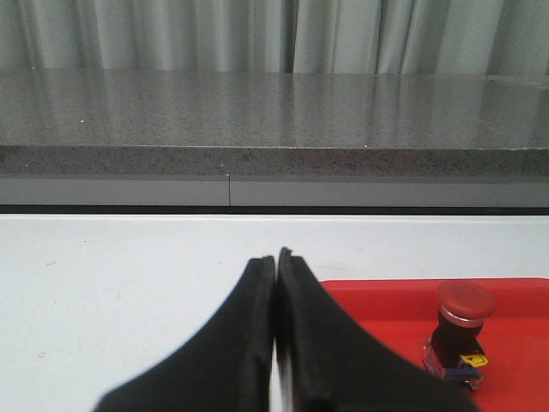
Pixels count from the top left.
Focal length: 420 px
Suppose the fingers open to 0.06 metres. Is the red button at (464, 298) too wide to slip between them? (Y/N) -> N.
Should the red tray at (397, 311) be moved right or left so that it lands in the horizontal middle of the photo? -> left
